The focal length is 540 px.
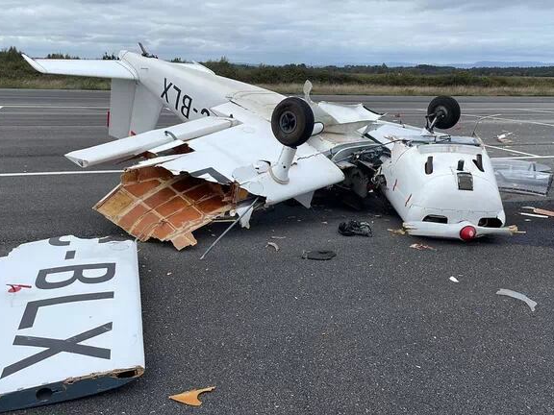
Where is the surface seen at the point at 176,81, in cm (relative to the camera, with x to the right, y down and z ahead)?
(-175, -221, 946)

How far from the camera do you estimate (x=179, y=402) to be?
128 inches

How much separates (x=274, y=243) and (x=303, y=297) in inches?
54.1

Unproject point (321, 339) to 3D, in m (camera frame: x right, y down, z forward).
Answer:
(0.33, 0.98, 3.96)

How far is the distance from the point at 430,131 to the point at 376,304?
3971 mm

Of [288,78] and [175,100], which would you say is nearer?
[175,100]

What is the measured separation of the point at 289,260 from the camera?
5448 mm

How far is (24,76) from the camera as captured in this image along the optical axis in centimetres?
3380

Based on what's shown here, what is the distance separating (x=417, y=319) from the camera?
4288 millimetres

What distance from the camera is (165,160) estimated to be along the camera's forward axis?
629 centimetres

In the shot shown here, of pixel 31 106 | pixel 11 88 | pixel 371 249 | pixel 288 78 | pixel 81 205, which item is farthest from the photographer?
pixel 288 78

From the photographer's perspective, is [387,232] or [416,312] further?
[387,232]

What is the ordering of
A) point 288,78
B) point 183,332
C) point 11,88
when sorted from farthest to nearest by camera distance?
point 288,78 → point 11,88 → point 183,332

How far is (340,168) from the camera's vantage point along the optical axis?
7.15m

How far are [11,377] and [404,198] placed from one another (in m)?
4.51

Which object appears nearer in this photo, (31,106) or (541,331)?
(541,331)

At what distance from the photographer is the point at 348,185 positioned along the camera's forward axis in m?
7.47

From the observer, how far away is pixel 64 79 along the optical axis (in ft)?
106

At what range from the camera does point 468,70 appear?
76.0 m

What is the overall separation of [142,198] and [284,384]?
355 centimetres

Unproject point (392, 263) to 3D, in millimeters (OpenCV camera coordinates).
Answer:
(1180, 573, 5420)

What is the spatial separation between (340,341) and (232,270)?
158 centimetres

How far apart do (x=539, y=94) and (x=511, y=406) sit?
3563 centimetres
